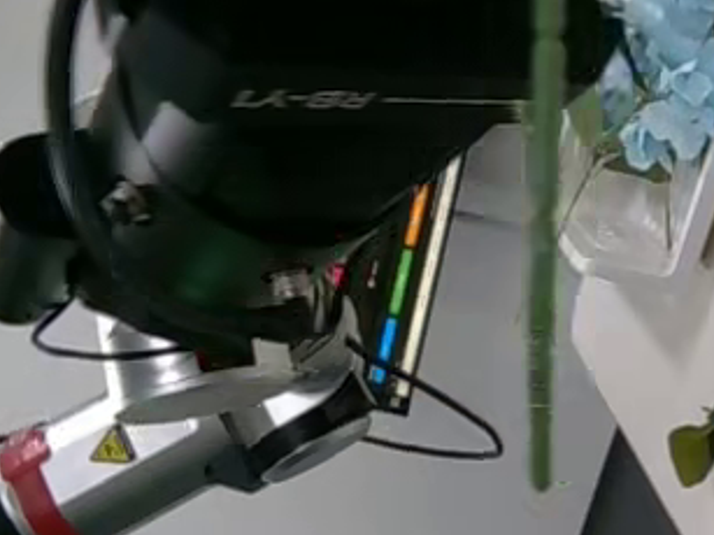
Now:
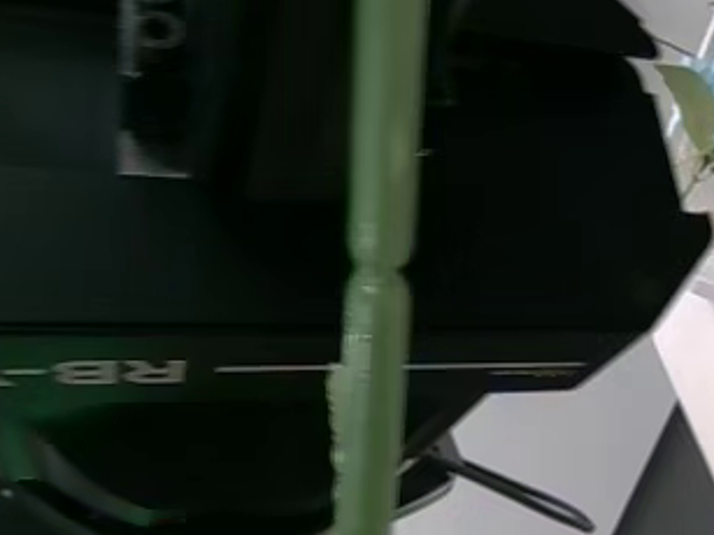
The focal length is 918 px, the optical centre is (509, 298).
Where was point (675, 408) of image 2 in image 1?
[617, 430]
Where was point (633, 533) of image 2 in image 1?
out of view
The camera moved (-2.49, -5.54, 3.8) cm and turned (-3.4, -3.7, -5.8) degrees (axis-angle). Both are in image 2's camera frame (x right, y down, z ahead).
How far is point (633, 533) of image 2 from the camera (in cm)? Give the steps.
In image 1: out of view, so can't triangulate
Depth by eye ≈ 300.7 cm
